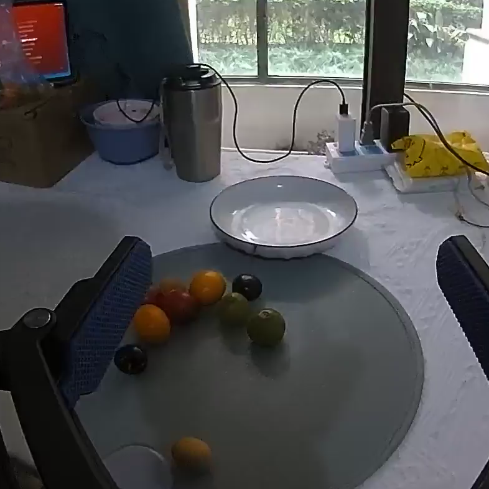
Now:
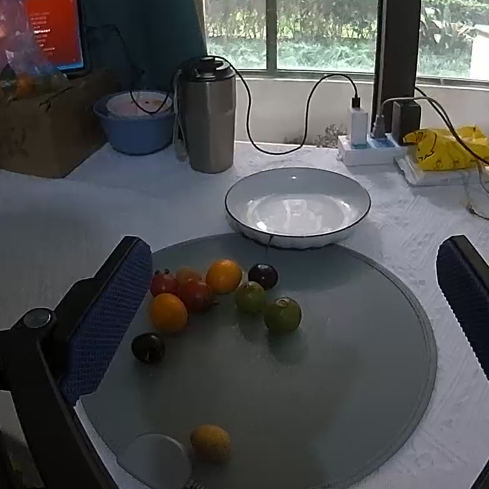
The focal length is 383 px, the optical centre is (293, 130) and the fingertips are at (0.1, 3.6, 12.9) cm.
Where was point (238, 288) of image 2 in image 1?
[222, 299]
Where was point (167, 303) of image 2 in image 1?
[149, 314]
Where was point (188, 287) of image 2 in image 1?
[172, 298]
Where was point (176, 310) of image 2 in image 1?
[159, 322]
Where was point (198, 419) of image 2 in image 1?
[180, 431]
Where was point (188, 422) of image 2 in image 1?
[170, 434]
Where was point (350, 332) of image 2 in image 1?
[336, 342]
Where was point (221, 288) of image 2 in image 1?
[204, 299]
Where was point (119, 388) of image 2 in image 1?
[103, 398]
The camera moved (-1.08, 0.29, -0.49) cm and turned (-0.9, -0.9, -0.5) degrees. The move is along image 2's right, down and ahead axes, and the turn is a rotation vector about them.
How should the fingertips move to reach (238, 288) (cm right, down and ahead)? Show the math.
Same point in image 1: (222, 299)
Lens distortion: too large to triangulate
Depth ≈ 32.4 cm
Right of the camera ≈ -5.0 cm
Down from the camera ≈ 14.3 cm
From the fingertips = (right, down, depth) − fingertips = (-5.0, 14.3, 32.4) − (0.1, 3.6, 12.9) = (-5.1, 10.7, 19.5) cm
Is that point where the fingertips would close? no
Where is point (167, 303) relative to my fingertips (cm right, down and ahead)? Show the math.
Same point in image 1: (149, 314)
Lens distortion: too large to triangulate
Depth ≈ 28.9 cm
Right of the camera ≈ -10.7 cm
Down from the camera ≈ 14.6 cm
From the fingertips = (right, down, depth) − fingertips = (-10.7, 14.6, 28.9) − (0.1, 3.6, 12.9) = (-10.8, 11.0, 16.0) cm
Is that point where the fingertips would close? no
